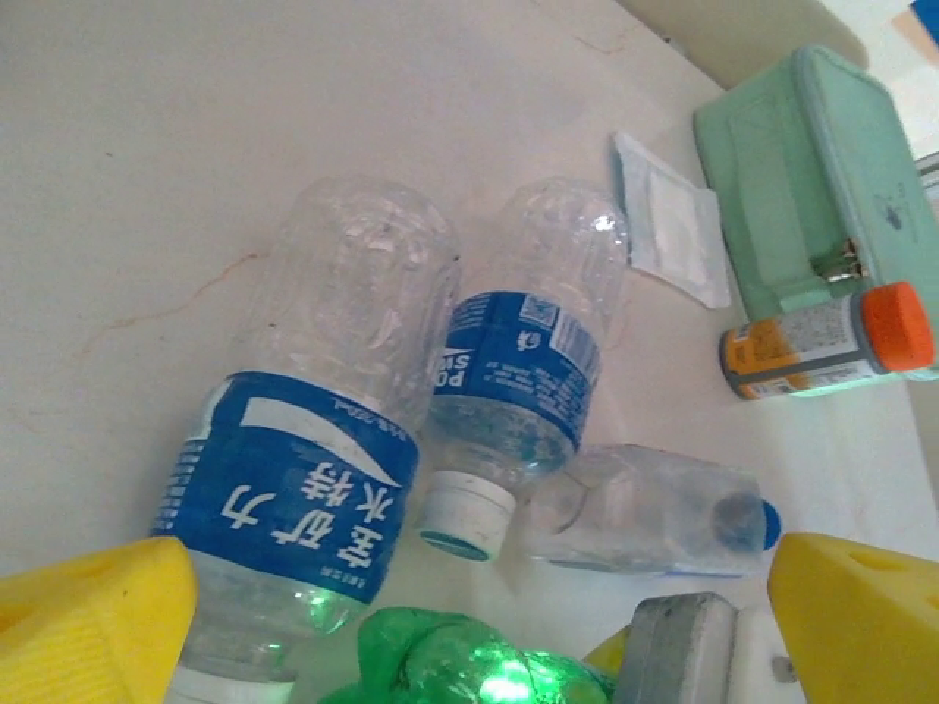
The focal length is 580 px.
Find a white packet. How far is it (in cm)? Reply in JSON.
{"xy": [672, 213], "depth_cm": 39.6}
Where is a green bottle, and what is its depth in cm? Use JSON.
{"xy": [421, 656], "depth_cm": 15.7}
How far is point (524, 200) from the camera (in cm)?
29.0
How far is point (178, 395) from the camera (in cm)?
18.3
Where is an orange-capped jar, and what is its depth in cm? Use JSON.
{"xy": [872, 333], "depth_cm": 32.5}
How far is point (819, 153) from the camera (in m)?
0.384
